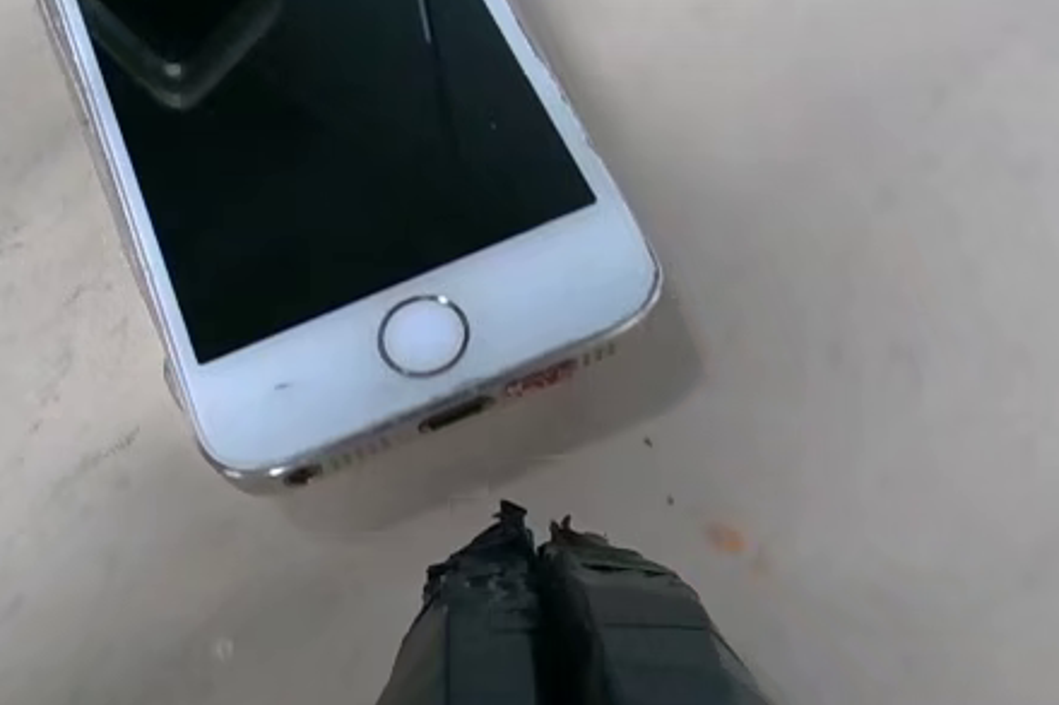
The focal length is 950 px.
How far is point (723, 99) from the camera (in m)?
0.128
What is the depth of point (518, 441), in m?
0.118
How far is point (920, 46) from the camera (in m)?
0.128
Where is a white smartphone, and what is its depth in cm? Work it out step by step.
Location: (383, 239)
Edges: (118, 220), (535, 50)
Size in the image = √((535 − 118)² + (220 − 50)²) = 450 px
Actual size ≈ 5.7 cm
Depth = focal length × actual size ÷ size in the image = 950 × 5.7 ÷ 450 = 12.0 cm
